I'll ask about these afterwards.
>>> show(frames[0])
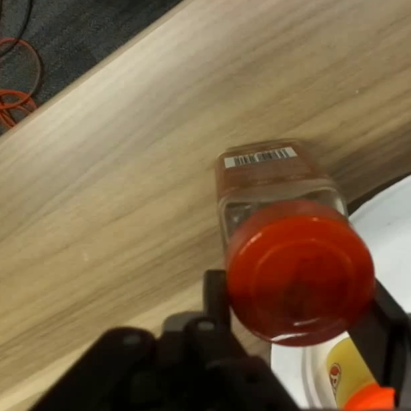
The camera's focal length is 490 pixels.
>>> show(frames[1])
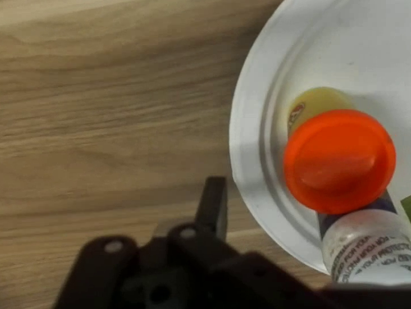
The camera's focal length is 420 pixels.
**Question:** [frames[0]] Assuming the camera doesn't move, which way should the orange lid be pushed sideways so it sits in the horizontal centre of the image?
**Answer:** left

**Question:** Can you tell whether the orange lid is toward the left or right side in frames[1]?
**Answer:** right

